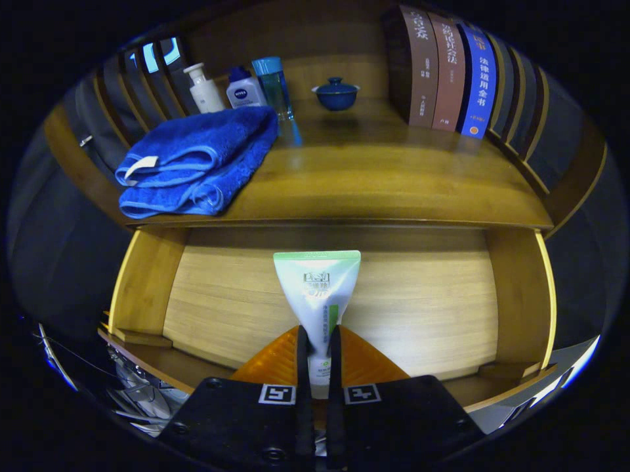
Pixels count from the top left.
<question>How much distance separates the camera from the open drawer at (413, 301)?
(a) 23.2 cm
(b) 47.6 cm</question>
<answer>(a)</answer>
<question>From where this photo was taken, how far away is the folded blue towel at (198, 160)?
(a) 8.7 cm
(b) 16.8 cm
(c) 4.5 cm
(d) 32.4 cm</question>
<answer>(b)</answer>
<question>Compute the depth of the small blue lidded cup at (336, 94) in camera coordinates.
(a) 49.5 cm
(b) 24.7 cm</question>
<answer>(b)</answer>
